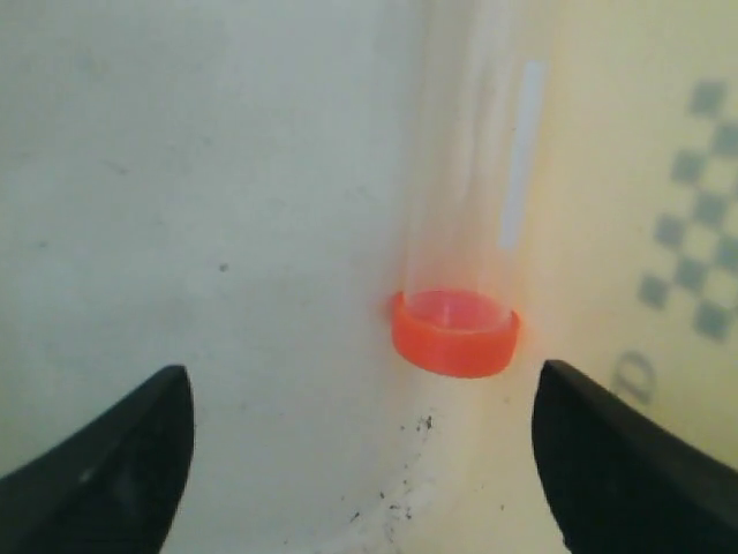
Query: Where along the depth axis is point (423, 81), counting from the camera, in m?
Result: 0.149 m
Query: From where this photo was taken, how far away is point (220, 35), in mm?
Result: 130 mm
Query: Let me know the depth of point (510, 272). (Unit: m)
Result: 0.163 m
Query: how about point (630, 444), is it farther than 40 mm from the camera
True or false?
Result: True
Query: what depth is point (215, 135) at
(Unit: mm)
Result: 137 mm
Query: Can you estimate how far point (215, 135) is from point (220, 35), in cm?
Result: 2.3 cm
